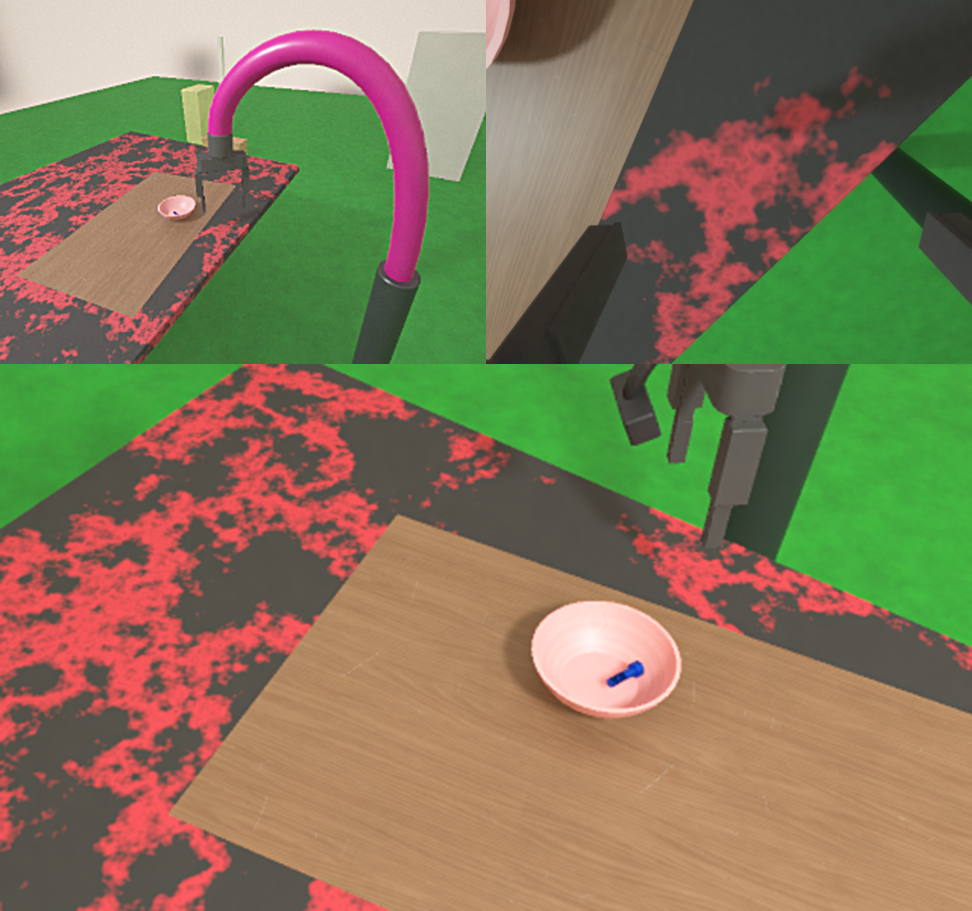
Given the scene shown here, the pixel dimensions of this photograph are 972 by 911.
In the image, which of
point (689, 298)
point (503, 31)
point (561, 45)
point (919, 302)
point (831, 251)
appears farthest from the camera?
point (919, 302)

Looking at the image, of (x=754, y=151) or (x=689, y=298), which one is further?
(x=689, y=298)

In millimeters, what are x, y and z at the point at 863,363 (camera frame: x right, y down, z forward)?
(522, 704, 1231)

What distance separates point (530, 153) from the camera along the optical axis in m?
0.165

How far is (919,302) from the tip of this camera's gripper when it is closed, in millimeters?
1230

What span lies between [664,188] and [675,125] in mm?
36

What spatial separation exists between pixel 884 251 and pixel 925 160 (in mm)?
309

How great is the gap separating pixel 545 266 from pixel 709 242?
0.345ft

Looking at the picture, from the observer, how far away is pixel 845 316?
111.6cm

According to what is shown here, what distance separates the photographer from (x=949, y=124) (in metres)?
0.806

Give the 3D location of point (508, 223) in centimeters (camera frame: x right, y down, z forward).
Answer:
(-12.8, 2.4, 18.5)

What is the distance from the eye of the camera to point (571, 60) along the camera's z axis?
14.5 cm

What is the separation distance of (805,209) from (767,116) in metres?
0.058

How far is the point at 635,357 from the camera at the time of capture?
0.781ft

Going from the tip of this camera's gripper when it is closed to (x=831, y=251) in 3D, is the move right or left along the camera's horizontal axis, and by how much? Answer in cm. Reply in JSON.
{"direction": "right", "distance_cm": 30.4}

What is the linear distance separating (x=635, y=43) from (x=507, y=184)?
0.348ft

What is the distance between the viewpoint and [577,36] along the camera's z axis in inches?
5.51

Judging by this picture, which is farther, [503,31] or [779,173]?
[779,173]

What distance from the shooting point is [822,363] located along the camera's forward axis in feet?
4.048

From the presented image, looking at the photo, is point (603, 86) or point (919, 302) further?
point (919, 302)

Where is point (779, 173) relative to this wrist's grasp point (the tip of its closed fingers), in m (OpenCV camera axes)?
(0.012, -0.022, 0.063)

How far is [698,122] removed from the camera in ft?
0.516

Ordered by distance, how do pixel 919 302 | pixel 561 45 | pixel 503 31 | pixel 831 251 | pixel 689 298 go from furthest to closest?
pixel 919 302, pixel 831 251, pixel 689 298, pixel 561 45, pixel 503 31

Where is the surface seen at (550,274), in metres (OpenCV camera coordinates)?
(-0.114, 0.059, 0.202)

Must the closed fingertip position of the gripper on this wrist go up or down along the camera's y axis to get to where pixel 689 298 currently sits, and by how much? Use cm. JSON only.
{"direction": "down", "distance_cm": 6.0}

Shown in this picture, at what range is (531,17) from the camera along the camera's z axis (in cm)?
13.7

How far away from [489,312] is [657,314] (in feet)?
0.376
